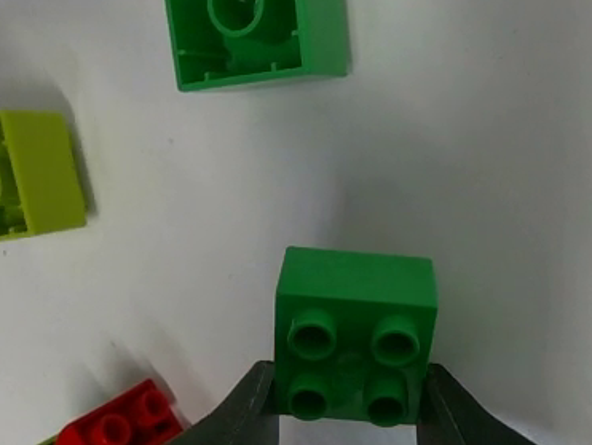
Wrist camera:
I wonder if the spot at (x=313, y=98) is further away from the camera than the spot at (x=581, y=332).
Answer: yes
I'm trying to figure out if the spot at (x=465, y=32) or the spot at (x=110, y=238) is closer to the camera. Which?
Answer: Between the spot at (x=465, y=32) and the spot at (x=110, y=238), the lens is nearest to the spot at (x=465, y=32).
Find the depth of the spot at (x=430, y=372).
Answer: Measured from the camera, the spot at (x=430, y=372) is 13.0cm away.
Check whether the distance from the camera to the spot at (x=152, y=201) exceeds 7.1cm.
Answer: yes
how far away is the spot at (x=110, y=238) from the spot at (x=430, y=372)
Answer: Measured point to point, the spot at (x=430, y=372) and the spot at (x=110, y=238) are 10.2cm apart.
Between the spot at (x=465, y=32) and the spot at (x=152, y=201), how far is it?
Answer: The straight-line distance between the spot at (x=152, y=201) and the spot at (x=465, y=32) is 9.3cm.
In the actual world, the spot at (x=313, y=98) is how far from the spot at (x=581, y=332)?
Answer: distance from the spot at (x=313, y=98) to the spot at (x=581, y=332) is roughly 8.0cm
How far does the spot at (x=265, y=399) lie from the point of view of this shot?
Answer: The picture puts the spot at (x=265, y=399) at a depth of 12.2cm.
